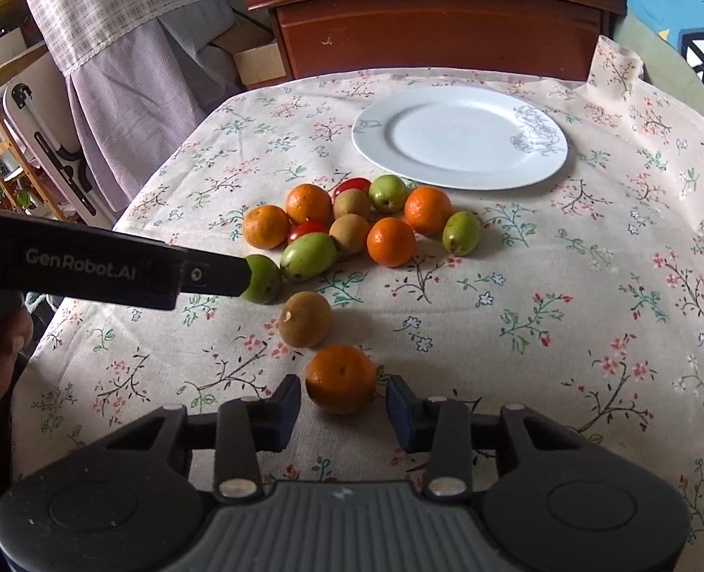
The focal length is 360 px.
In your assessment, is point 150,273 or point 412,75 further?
point 412,75

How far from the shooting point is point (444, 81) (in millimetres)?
373

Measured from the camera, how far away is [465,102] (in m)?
0.344

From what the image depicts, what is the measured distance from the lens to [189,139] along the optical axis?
0.428 m

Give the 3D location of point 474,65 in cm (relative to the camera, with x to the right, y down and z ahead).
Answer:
(16.3, -29.2, 38.5)

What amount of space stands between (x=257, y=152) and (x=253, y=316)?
0.220m

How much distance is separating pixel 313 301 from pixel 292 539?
144 millimetres

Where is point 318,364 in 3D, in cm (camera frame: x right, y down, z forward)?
(-1.5, 3.5, 15.8)

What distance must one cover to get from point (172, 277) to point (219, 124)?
1.337 ft

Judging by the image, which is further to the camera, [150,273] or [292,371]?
[292,371]

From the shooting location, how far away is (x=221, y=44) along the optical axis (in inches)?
21.02

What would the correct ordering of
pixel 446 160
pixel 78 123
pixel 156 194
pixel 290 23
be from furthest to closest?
1. pixel 78 123
2. pixel 290 23
3. pixel 156 194
4. pixel 446 160

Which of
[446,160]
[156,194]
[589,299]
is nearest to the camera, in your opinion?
[589,299]

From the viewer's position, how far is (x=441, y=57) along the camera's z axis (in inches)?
15.31

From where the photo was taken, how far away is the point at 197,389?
0.605 ft

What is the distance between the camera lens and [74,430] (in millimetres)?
173

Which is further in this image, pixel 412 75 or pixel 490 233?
pixel 412 75

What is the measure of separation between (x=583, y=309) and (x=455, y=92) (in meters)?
0.293

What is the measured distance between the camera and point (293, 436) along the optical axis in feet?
0.526

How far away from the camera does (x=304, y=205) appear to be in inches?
9.31

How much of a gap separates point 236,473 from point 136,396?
172 millimetres

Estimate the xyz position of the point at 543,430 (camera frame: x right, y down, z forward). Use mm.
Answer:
(48, 35, 75)

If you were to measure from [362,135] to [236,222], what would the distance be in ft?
0.458
